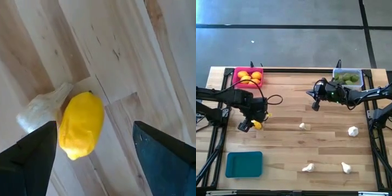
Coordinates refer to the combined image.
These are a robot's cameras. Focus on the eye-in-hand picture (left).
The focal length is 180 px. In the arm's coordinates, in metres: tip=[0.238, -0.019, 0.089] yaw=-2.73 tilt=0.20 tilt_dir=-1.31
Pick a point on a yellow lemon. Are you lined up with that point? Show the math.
Yellow lemon: at (81, 132)
Spot straight below the gripper: (89, 109)
Gap right in the picture ≈ -0.008 m
Gap up in the picture ≈ -0.021 m
Picture right, in the arm's axes = (cos(yaw), sin(yaw)) = (cos(-2.73), sin(-2.73)) = (-0.916, -0.400)
Picture up, in the arm's axes = (-sin(yaw), cos(yaw)) = (0.400, -0.916)
Move = gap right * picture right + gap up * picture up = -0.008 * (-0.916, -0.400) + (-0.021) * (0.400, -0.916) = (-0.001, 0.022) m
New position = tip + move = (0.238, -0.019) + (-0.001, 0.022) = (0.237, 0.003) m
Length of the move = sqrt((-0.001)^2 + 0.022^2) = 0.022 m
Lined up (within 0.02 m)? 0.022 >= 0.02, so no
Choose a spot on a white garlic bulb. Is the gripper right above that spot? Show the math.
White garlic bulb: at (39, 111)
Spot straight below the gripper: (89, 109)
Gap right in the picture ≈ -0.049 m
Gap up in the picture ≈ -0.002 m
Picture right, in the arm's axes = (cos(yaw), sin(yaw)) = (cos(-2.73), sin(-2.73)) = (-0.916, -0.400)
Picture up, in the arm's axes = (-sin(yaw), cos(yaw)) = (0.400, -0.916)
Move = gap right * picture right + gap up * picture up = -0.049 * (-0.916, -0.400) + (-0.002) * (0.400, -0.916) = (0.044, 0.021) m
New position = tip + move = (0.238, -0.019) + (0.044, 0.021) = (0.282, 0.002) m
Length of the move = sqrt(0.044^2 + 0.021^2) = 0.049 m
Lined up (within 0.02 m)? 0.049 >= 0.02, so no
